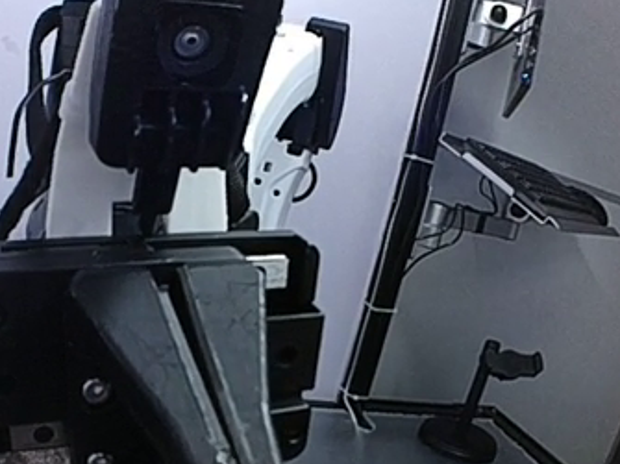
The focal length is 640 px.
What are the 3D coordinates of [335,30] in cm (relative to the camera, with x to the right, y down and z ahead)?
(2.0, -15.4, 46.9)

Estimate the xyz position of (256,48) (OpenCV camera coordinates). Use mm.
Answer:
(-11, -39, 133)

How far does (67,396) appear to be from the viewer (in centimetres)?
15.6

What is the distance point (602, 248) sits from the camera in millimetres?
1212

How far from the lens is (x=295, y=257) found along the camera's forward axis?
7.34 inches

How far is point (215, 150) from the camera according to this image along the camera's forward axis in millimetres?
146

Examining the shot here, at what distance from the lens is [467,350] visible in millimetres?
1109

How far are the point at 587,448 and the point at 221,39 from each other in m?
1.475

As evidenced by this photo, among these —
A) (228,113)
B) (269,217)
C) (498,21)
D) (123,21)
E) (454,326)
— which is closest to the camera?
(123,21)

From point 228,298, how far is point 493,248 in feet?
3.349

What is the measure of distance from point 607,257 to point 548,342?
22.1 centimetres

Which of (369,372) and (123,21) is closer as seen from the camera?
(123,21)

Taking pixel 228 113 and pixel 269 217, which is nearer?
pixel 228 113

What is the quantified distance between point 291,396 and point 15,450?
83 millimetres

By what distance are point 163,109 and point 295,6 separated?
642 mm

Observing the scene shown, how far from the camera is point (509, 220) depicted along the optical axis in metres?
0.926

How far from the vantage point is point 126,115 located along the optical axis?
13.2 cm

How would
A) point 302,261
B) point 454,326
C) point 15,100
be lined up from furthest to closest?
point 454,326, point 15,100, point 302,261

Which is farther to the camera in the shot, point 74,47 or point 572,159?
point 572,159

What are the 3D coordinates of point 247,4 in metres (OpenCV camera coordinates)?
(-0.013, -0.047, 0.125)

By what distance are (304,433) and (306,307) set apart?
1.54 inches

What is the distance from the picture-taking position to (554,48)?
3.467 feet

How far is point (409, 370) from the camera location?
3.443 feet
